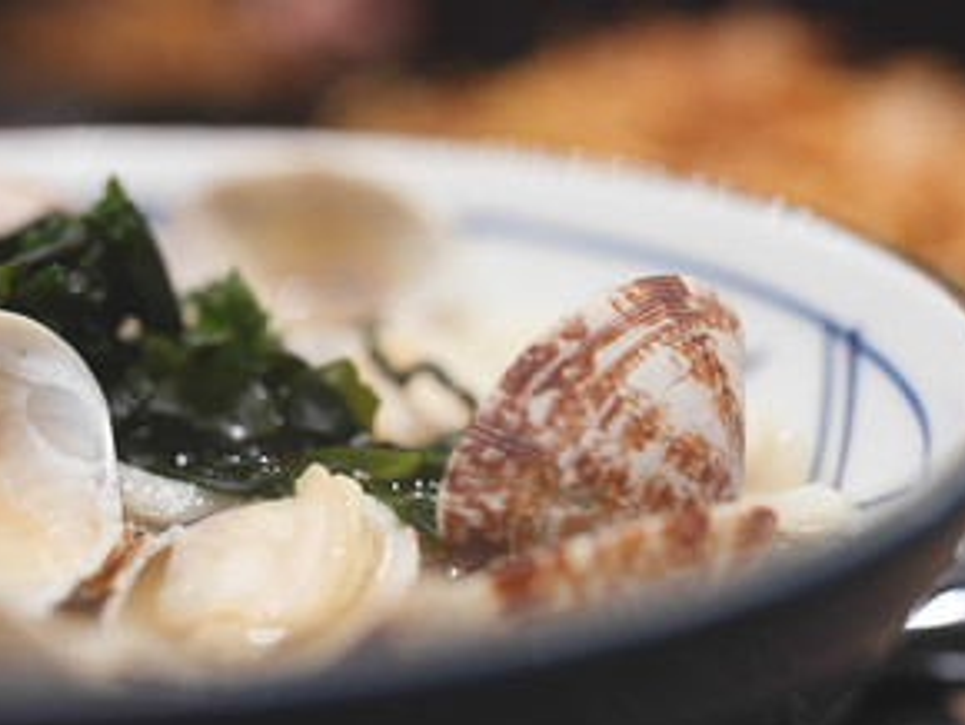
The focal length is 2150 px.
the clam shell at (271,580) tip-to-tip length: 0.036m
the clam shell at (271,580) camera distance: 0.239m
